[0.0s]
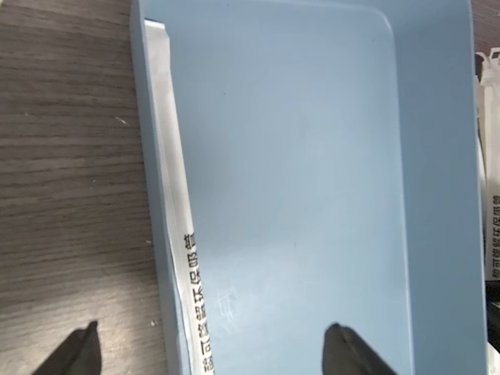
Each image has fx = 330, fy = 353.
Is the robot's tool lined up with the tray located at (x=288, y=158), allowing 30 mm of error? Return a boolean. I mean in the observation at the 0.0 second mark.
False
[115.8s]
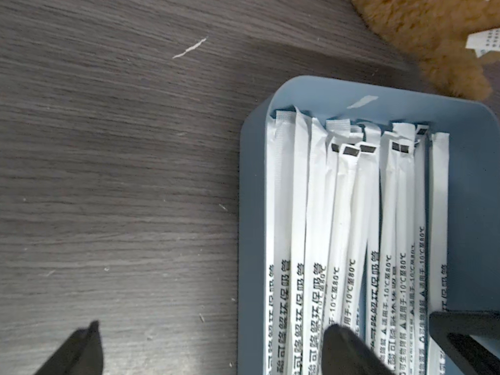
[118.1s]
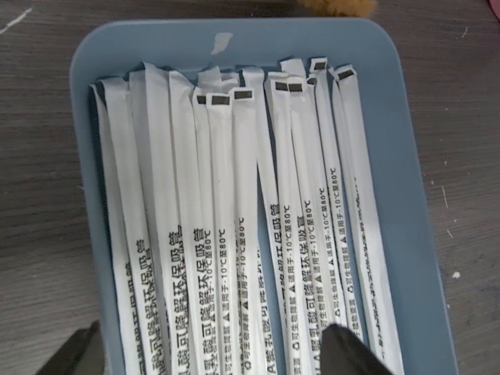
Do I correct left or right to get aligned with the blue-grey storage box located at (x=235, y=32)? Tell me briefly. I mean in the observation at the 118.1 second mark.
Right, no doubt.
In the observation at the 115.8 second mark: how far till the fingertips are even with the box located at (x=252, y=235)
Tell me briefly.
About 80 mm.
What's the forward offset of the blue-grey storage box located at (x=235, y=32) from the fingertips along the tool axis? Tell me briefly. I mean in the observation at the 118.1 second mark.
Close to 121 mm.
